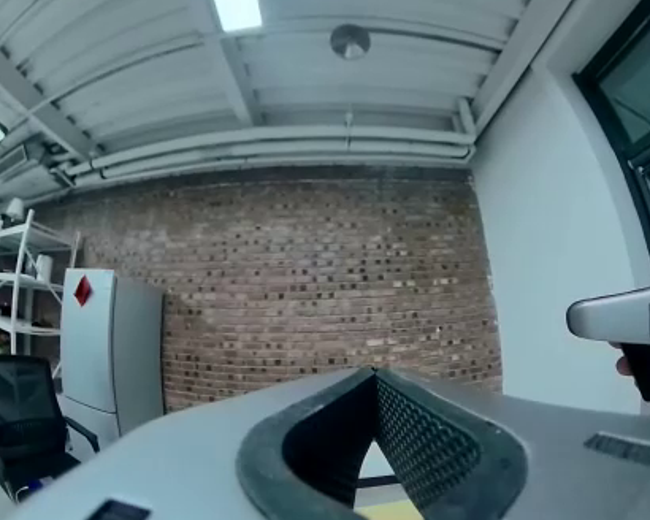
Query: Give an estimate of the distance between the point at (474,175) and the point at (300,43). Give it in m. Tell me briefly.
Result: About 1.71 metres apart.
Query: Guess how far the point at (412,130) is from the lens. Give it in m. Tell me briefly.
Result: Depth: 1.46 metres.
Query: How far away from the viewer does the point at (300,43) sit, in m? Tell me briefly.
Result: The depth is 1.19 metres.
